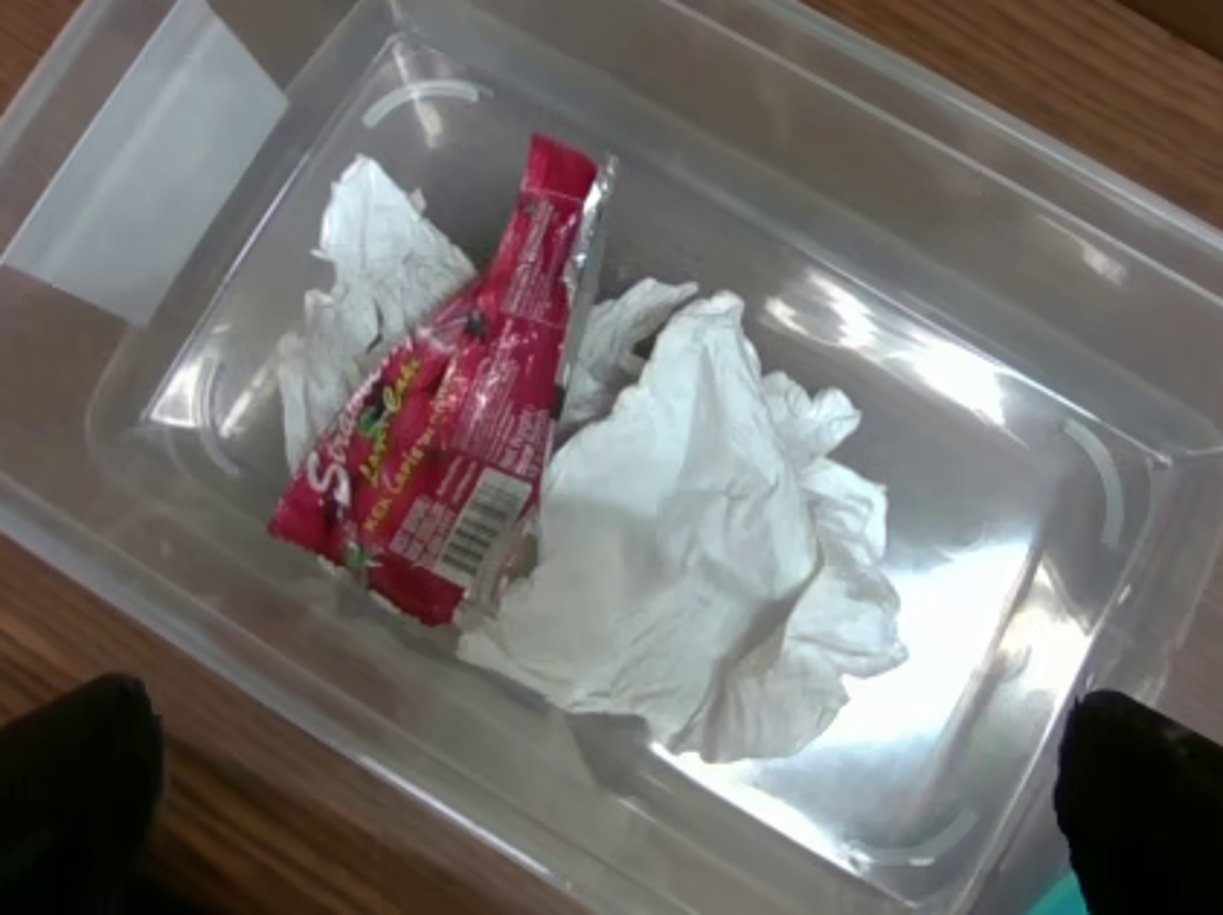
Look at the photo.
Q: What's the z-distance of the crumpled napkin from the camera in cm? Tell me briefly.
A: The crumpled napkin sits 26.5 cm from the camera.
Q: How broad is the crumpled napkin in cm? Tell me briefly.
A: The crumpled napkin measures 10.2 cm across.
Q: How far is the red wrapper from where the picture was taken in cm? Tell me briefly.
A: The distance from the camera to the red wrapper is 26.7 cm.
